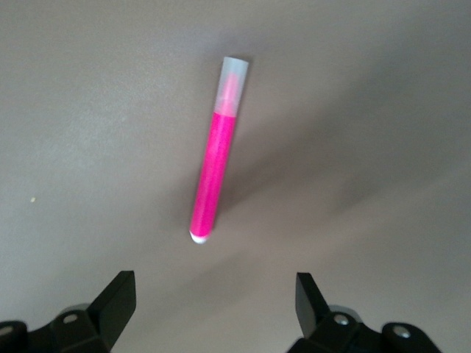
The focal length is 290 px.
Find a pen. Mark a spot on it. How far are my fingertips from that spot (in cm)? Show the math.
Where the fingertips would meet: pixel (218, 281), depth ≈ 16.4 cm
Pen: pixel (216, 171), depth ≈ 20.4 cm
Ahead = object depth − fingertip depth = 20.4 − 16.4 = 4.0 cm
Right of the fingertips ≈ -0.4 cm
Down from the fingertips ≈ -6.4 cm
Straight-line distance = √(ahead² + right² + down²) = √(4.0² + (-0.4)² + (-6.4)²) = 7.6 cm
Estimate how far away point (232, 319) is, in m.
0.26
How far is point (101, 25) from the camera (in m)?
0.18
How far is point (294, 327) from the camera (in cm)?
26.2
